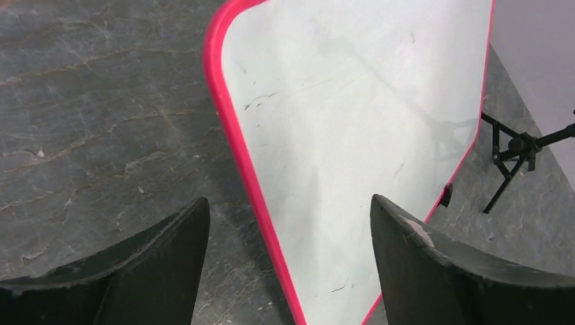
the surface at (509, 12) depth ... 27.3 inches.
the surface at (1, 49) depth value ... 11.2 inches.
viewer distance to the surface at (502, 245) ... 19.5 inches.
